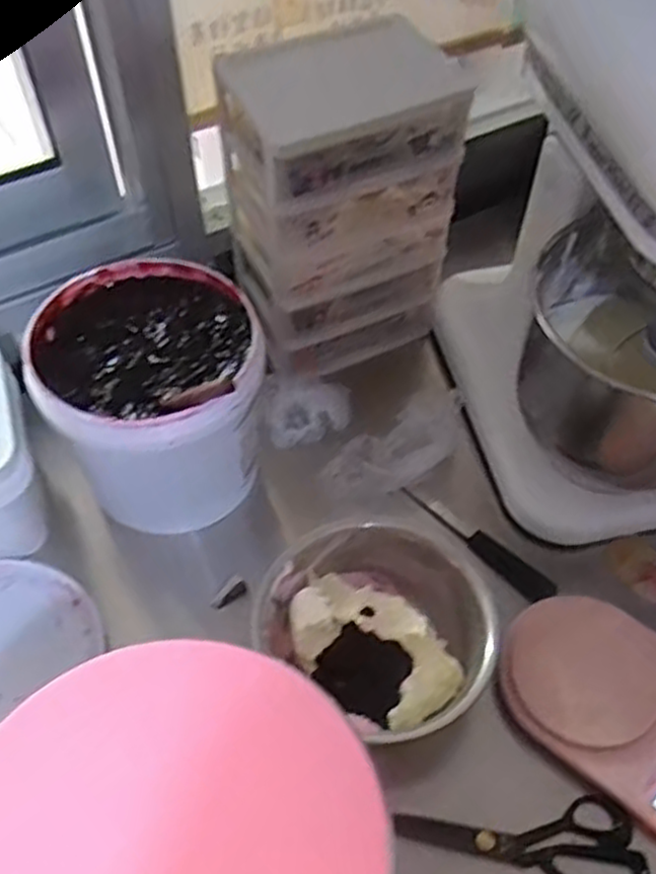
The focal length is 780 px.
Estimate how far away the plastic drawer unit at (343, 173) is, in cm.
80.2
